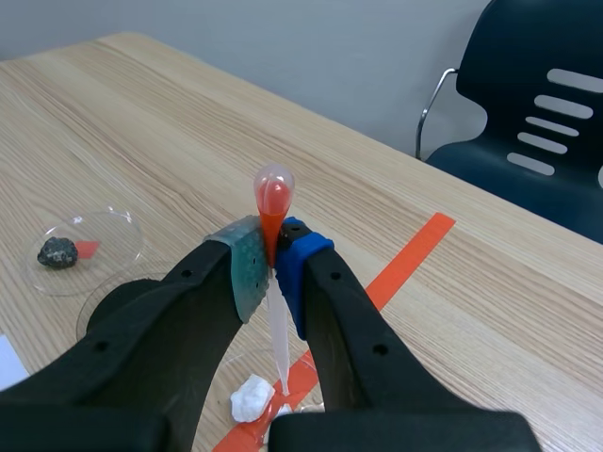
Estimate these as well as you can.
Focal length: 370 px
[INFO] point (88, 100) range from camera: 48.7 cm
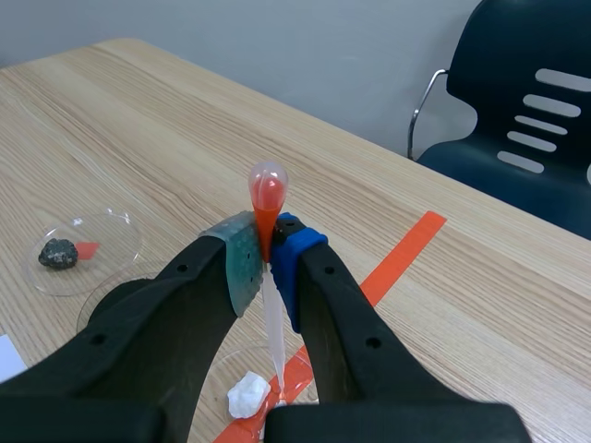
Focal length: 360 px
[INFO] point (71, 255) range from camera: 29.0 cm
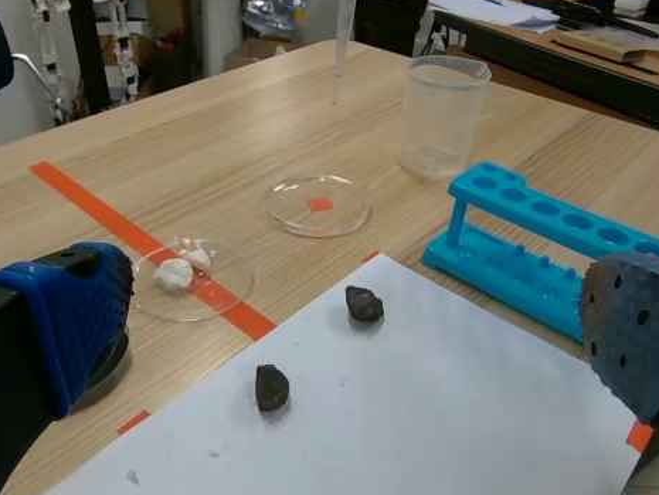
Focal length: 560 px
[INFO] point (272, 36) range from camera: 231.5 cm
